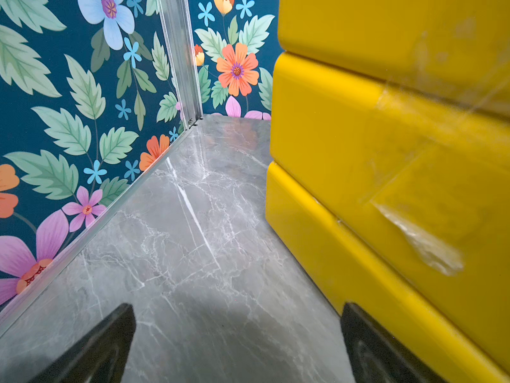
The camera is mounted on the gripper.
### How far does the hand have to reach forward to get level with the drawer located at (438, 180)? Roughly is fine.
The approach-axis offset between the TCP and the drawer located at (438, 180) is 1 centimeter.

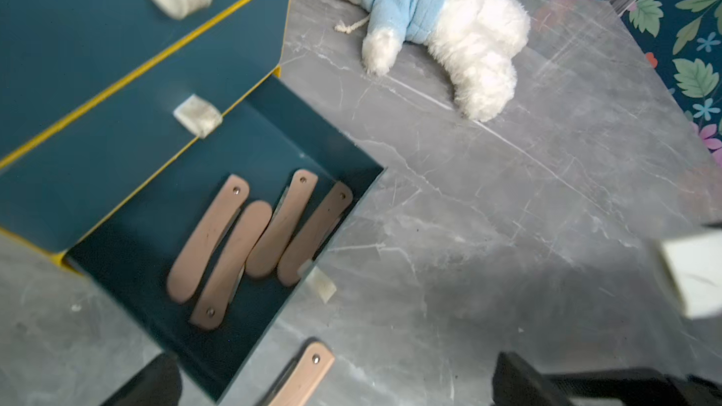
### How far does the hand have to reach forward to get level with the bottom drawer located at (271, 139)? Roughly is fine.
The approach-axis offset between the TCP and the bottom drawer located at (271, 139) is 24 centimeters.

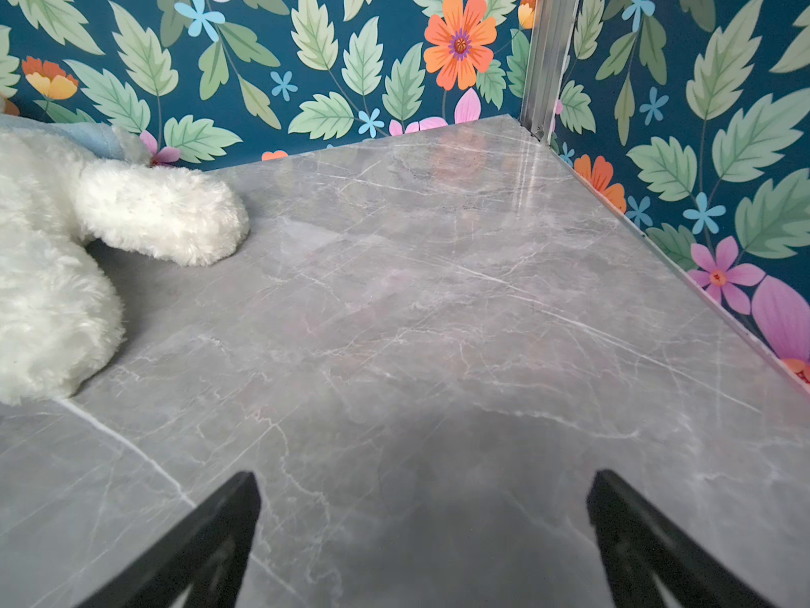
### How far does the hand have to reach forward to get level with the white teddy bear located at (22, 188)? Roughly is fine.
The approach-axis offset between the TCP and the white teddy bear located at (22, 188) is 15 centimeters.

